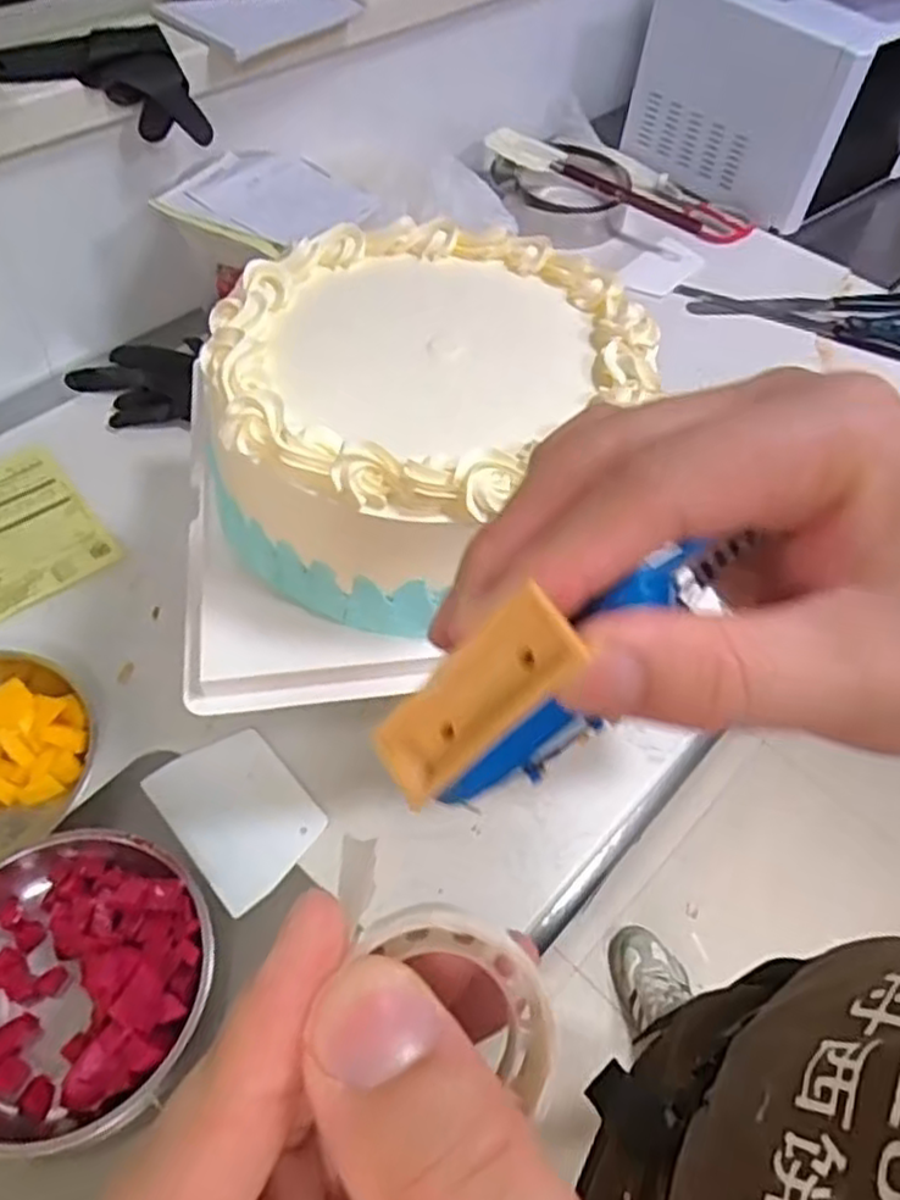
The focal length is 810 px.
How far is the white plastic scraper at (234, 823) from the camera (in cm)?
61.9
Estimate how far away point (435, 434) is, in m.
0.519
